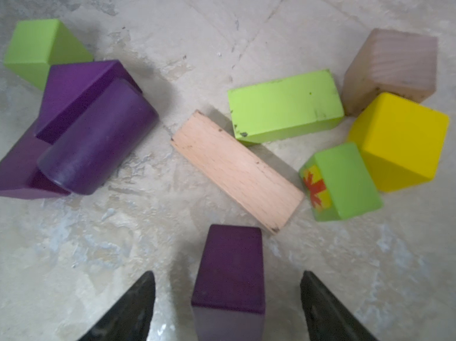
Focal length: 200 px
If this photo were mirrored top-to-bottom, would the plain wooden bar seen at [236, 170] appear on the right or left of the green block seen at [38, 46]? right
To increase the gap between the plain wooden bar seen at [236, 170] and the brown wooden cube seen at [389, 66] by moving only the plain wooden bar seen at [236, 170], do I sweep it right or left in the image? left
From the camera's perspective, is 'to the right of the oblong purple brick seen at [228, 291]' a wrong description of where the yellow cube seen at [398, 140] is? no
Which side of the purple wedge-like block seen at [78, 88] do I put my fingers on to slide it closer to the gripper, left or right, in the camera view? left
If a finger tracing straight across the picture must touch the brown wooden cube seen at [389, 66] before the oblong purple brick seen at [228, 291], does it start from the left or right? right
From the camera's view, which way, left or right, would the gripper need to slide to meet the purple wedge-like block seen at [78, 88]? left
